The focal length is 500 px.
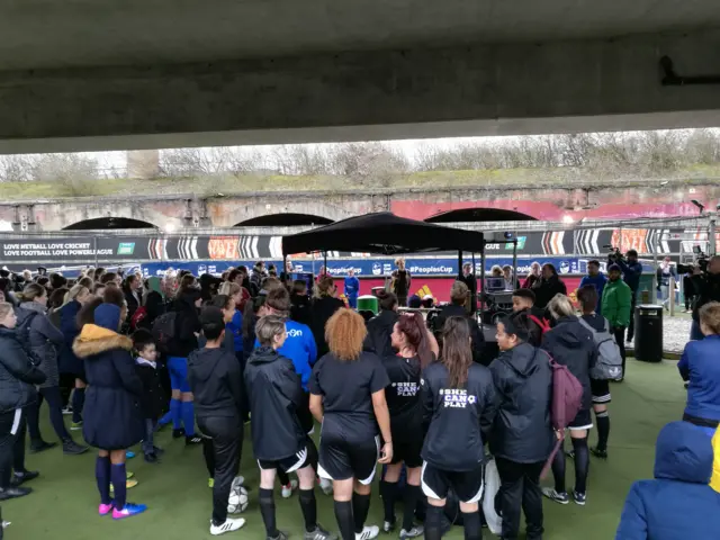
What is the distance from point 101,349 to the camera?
4223 mm

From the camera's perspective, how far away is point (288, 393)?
3766 millimetres

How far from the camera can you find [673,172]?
1103 inches

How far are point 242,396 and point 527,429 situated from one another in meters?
2.17

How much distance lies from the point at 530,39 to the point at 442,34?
3.08 ft

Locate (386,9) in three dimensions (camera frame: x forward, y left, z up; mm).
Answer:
(4500, -236, 2323)

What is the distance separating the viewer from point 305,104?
5605 millimetres

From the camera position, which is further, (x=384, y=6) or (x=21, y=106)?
(x=21, y=106)

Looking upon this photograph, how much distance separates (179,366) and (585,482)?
443cm

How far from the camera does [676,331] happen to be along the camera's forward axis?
13.1m

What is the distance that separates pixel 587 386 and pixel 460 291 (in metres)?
1.61

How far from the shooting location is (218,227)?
22141 millimetres

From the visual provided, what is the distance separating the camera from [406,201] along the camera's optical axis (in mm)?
22031

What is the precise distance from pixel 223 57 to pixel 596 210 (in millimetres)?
19977

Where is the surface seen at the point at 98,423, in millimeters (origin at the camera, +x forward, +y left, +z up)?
(4203, 2179, -1279)

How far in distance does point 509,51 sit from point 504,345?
3330mm

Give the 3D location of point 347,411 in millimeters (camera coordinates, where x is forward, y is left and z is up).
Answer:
(3502, 90, -980)

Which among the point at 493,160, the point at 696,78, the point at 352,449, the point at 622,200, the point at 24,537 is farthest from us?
the point at 493,160

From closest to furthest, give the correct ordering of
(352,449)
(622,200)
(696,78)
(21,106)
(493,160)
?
(352,449) → (696,78) → (21,106) → (622,200) → (493,160)

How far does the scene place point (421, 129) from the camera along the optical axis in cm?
582

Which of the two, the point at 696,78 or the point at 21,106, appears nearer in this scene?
the point at 696,78

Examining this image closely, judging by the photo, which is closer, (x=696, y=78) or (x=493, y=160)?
(x=696, y=78)

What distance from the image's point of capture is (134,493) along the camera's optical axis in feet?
16.4
